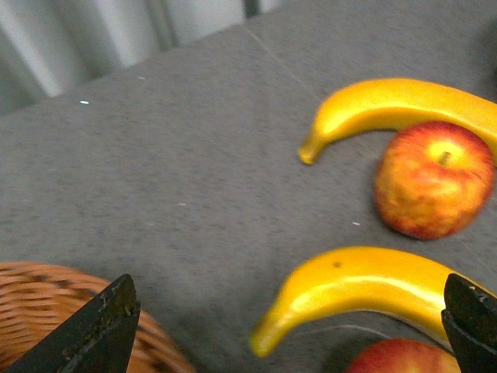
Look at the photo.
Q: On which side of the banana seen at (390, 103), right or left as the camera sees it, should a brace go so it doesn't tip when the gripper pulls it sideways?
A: left
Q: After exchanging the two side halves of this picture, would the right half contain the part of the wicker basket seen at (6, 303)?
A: yes
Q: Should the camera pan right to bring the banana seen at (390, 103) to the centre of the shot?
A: yes
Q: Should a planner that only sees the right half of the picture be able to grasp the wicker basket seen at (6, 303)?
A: no
